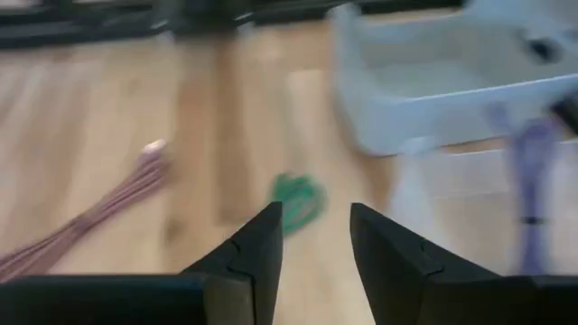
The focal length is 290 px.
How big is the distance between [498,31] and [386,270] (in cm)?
33.8

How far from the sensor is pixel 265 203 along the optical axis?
0.254 meters

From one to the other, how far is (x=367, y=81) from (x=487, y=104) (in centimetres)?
9.8

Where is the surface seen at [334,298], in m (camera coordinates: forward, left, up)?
(0.211, -0.033, -0.098)

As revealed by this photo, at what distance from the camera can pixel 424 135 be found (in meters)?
0.255

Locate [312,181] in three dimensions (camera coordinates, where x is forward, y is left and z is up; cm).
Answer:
(26.6, -2.1, -1.6)

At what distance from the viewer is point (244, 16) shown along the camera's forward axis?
1.249 feet

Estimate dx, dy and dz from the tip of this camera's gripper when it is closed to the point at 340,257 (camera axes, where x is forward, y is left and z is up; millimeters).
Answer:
(118, -29, -55)

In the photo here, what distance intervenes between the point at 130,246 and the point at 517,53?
0.401 metres

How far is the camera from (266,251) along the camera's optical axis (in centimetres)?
7.2

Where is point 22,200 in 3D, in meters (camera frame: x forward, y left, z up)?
(0.258, 0.238, -0.034)

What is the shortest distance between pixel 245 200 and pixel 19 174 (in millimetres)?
218

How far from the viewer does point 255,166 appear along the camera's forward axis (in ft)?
0.904

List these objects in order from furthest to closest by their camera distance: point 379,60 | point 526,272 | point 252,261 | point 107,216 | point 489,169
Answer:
1. point 379,60
2. point 489,169
3. point 107,216
4. point 526,272
5. point 252,261

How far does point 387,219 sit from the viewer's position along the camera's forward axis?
0.089 m

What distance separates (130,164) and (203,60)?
0.532 feet

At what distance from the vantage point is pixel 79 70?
14.09 inches

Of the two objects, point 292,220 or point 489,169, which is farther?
point 489,169

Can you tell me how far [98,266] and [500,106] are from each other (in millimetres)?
344

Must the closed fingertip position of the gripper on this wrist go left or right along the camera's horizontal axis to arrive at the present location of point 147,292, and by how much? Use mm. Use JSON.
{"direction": "left", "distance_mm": 28}

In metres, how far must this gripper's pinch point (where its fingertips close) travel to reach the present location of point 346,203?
0.150

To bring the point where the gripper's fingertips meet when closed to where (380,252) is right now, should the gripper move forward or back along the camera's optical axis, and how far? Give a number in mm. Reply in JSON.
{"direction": "back", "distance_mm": 31}

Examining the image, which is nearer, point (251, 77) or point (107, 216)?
point (107, 216)

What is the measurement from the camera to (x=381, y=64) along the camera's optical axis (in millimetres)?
342

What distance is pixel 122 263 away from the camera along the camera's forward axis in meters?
0.227

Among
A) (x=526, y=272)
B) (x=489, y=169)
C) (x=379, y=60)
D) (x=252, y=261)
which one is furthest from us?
(x=379, y=60)

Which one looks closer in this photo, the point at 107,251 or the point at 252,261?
the point at 252,261
